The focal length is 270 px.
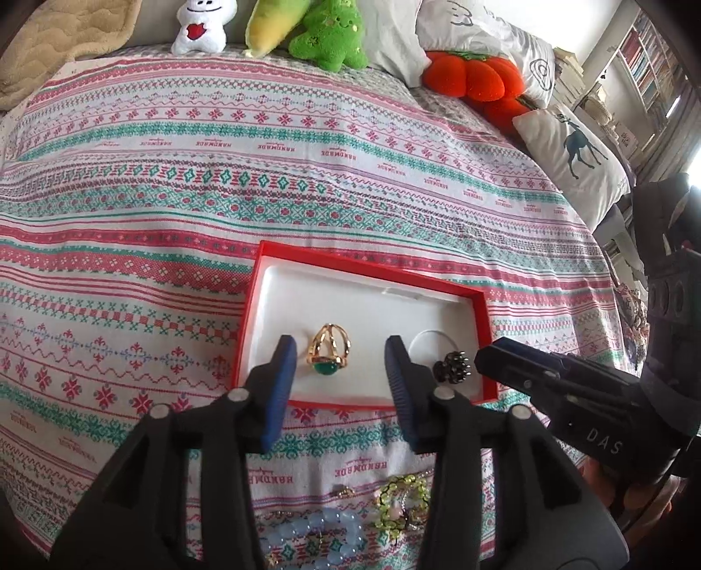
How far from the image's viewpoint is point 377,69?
53.4cm

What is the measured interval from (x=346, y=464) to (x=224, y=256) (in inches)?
7.05

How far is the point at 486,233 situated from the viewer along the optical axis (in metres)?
0.33

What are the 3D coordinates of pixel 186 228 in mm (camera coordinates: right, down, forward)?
(-118, -37, 182)

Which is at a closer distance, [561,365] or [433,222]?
[561,365]

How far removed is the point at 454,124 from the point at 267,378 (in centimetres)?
48.9

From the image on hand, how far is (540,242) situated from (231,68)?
1.823 ft

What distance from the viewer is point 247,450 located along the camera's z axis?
6.1cm

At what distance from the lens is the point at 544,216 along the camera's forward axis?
1.212 ft

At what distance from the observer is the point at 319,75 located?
0.33 m

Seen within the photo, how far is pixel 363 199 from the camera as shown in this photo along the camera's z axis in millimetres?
270

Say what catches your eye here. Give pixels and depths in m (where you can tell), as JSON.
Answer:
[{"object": "red box", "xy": [484, 329], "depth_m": 0.189}, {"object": "gold ring", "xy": [330, 353]}]

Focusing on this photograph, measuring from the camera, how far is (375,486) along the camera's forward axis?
153 mm

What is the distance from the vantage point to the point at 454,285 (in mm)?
194

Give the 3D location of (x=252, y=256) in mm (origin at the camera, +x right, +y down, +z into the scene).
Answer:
(-69, -16, 206)

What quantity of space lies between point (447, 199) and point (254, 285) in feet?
0.94

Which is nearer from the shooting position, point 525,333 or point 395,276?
point 395,276

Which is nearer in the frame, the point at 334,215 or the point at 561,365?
the point at 561,365
